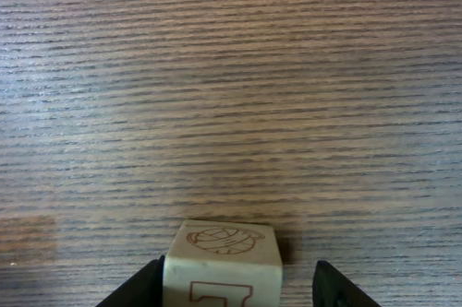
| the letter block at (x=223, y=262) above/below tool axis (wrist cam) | 16 millimetres up. |
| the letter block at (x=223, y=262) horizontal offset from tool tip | 4 millimetres left. |
